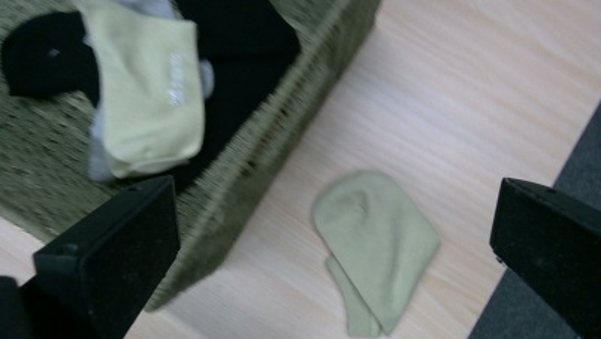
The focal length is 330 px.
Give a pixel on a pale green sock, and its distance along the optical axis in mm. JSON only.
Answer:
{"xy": [374, 247], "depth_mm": 267}

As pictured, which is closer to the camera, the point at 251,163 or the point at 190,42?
the point at 251,163

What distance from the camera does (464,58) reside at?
0.28 metres

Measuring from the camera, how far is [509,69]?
0.28 meters

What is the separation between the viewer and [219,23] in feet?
0.92

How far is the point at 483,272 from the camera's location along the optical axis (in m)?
0.26

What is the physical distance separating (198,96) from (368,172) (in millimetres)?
153

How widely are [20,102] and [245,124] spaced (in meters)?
0.20

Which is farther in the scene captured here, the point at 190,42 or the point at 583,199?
the point at 583,199

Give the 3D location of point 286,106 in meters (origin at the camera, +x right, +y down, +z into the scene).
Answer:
(-0.007, -0.033, 0.171)

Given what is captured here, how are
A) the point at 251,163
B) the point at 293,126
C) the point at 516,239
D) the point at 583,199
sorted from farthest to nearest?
the point at 583,199
the point at 293,126
the point at 251,163
the point at 516,239

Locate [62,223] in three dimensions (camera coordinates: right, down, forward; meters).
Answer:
(-0.132, 0.030, 0.181)

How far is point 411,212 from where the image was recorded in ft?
0.88

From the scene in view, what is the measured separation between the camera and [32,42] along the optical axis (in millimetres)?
283

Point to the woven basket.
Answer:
(289, 123)

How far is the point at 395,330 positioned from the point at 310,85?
0.20m

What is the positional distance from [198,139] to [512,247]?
8.92 inches

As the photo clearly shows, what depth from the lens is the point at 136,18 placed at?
25.2 cm

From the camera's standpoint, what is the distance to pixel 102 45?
0.24m
